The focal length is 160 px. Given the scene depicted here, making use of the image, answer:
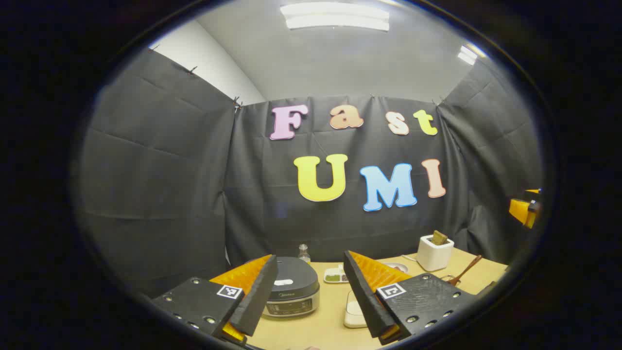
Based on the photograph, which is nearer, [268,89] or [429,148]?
[429,148]

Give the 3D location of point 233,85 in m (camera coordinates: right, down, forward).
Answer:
(-1.119, -1.470, 1.635)

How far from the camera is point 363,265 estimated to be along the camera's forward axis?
4.43 inches

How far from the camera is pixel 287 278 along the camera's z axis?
342 millimetres

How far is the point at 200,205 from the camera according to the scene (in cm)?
75.3

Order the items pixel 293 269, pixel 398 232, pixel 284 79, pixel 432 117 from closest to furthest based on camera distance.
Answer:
pixel 293 269 < pixel 398 232 < pixel 432 117 < pixel 284 79

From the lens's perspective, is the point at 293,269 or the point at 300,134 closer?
the point at 293,269

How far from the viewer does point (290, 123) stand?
3.476ft

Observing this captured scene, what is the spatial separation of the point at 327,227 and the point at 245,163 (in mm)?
700

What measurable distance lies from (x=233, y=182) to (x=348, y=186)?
733 millimetres

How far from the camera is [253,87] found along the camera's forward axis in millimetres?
2161

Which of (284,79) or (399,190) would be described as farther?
(284,79)

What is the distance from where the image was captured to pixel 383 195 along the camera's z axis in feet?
2.740

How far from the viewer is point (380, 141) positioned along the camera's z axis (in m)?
0.929

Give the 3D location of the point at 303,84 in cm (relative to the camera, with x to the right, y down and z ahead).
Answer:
(-13.1, -178.7, 224.0)

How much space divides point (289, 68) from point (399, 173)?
2.369 meters

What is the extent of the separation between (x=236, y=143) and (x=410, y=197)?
1.254 m

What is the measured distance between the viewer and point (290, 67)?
74.10 inches

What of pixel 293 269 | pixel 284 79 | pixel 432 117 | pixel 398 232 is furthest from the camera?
pixel 284 79

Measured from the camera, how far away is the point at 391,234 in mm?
772

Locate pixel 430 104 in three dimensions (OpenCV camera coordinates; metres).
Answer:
(1.107, -0.758, 0.964)

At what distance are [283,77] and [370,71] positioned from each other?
1.432 meters

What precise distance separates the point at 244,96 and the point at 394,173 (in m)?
2.301
